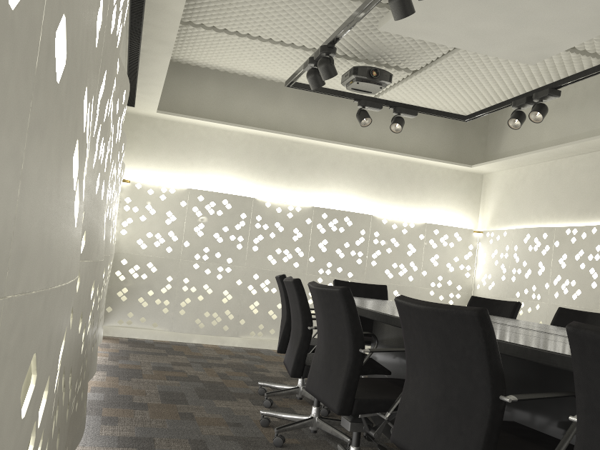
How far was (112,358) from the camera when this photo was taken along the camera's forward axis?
4.52 m

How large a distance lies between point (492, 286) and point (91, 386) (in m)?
4.13

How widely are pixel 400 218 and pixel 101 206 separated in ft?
16.1

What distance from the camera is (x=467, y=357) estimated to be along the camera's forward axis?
1.61m

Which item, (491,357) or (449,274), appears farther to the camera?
(449,274)

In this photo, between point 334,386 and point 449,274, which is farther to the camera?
point 449,274

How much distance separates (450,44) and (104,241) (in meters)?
2.53

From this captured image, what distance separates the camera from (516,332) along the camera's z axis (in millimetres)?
2387

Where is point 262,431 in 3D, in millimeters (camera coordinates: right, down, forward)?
(-183, 994, 3035)

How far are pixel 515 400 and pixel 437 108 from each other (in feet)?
16.2

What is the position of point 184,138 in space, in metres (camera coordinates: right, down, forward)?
(-1.08, -0.80, 5.90)

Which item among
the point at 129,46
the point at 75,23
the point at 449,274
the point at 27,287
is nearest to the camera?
the point at 27,287

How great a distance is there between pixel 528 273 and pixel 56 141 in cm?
566

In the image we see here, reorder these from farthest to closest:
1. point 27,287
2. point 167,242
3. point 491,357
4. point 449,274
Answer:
point 449,274
point 167,242
point 491,357
point 27,287

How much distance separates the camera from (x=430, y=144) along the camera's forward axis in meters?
6.58

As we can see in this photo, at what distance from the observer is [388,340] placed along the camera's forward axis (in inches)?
134

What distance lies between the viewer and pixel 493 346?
156 centimetres

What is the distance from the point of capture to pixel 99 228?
5.35 feet

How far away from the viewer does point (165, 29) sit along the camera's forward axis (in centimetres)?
351

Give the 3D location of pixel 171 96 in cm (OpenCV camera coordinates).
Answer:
(-119, -119, 588)

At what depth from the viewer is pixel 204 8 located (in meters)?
4.40

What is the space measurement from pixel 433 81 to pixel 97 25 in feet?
15.7

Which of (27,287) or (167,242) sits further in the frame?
(167,242)
